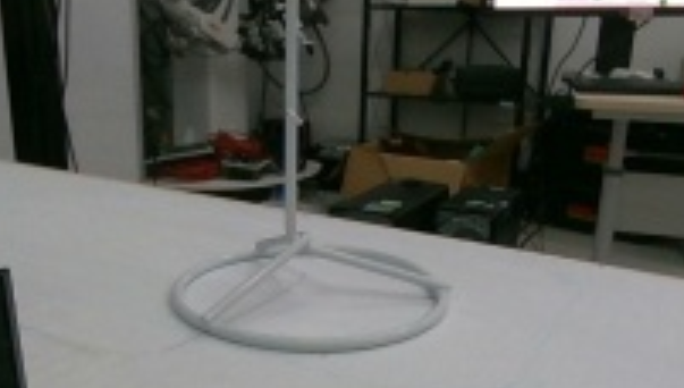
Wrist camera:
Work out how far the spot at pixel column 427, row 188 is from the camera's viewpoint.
2011 mm
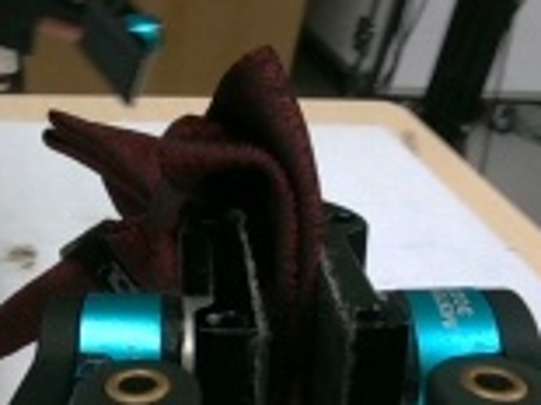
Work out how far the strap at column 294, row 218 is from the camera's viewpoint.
101 mm
